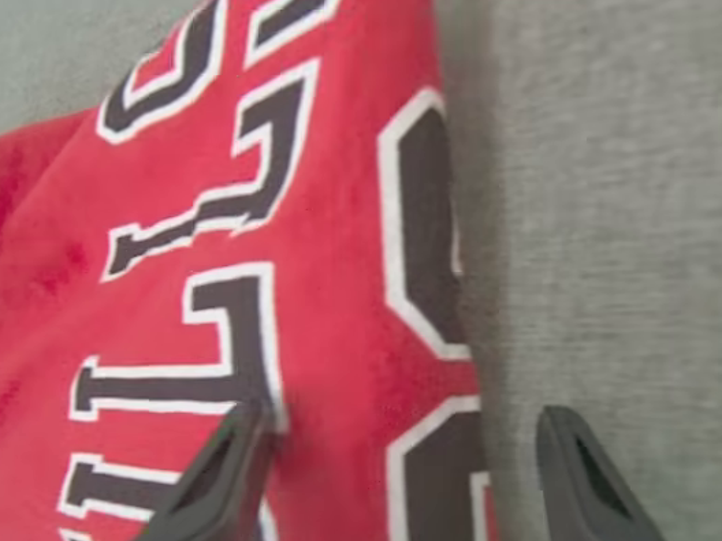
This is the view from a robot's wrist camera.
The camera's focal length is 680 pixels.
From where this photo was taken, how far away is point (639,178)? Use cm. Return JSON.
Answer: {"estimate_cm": 10.8}
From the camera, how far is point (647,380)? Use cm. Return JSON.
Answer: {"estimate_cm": 10.2}
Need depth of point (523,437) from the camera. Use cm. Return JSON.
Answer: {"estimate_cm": 11.2}
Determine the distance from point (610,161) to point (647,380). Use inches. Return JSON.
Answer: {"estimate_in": 1.4}
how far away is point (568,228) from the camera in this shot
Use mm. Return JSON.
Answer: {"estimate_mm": 114}
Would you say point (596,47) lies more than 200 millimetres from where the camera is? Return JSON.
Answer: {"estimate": false}
